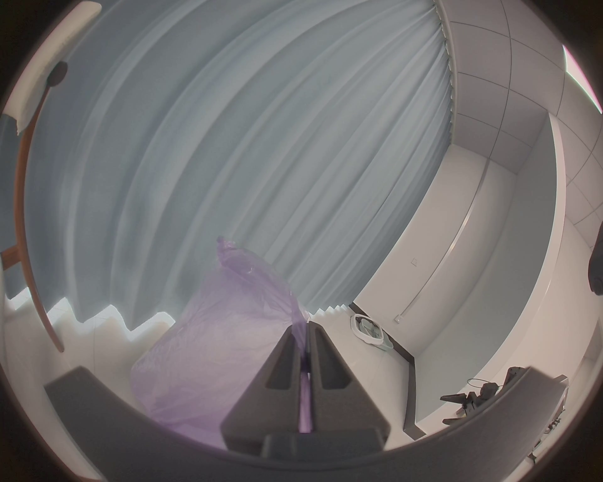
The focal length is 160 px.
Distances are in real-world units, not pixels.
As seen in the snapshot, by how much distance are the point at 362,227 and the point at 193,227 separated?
0.948 meters

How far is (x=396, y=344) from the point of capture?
153.2 centimetres

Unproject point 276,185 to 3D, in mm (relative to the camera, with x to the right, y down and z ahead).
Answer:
(-90, -205, 573)

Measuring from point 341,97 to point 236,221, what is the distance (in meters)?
0.616

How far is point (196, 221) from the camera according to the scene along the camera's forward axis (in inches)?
18.10

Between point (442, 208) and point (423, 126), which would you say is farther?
point (442, 208)

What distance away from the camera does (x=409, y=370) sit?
1.222m

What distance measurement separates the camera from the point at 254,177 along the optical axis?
44.9cm

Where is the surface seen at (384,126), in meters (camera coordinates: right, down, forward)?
(0.420, -0.576, 0.657)

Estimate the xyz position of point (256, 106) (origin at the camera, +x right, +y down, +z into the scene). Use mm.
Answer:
(-121, -366, 356)

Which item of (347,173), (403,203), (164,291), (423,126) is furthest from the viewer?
(403,203)

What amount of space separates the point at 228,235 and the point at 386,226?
123.8 cm

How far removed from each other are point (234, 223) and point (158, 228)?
21.2 cm

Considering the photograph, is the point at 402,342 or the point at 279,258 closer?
the point at 279,258

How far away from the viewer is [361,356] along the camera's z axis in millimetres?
1122

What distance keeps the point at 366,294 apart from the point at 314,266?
1.329 metres

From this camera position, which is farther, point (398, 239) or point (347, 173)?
point (398, 239)

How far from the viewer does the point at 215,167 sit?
15.72 inches

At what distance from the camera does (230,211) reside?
0.465 m

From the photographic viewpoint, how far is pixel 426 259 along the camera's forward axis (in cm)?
161.2

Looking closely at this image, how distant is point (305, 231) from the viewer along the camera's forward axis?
0.754 meters

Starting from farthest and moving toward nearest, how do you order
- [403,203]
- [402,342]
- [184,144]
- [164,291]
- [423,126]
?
[402,342], [403,203], [423,126], [164,291], [184,144]

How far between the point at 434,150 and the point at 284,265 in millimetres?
1810
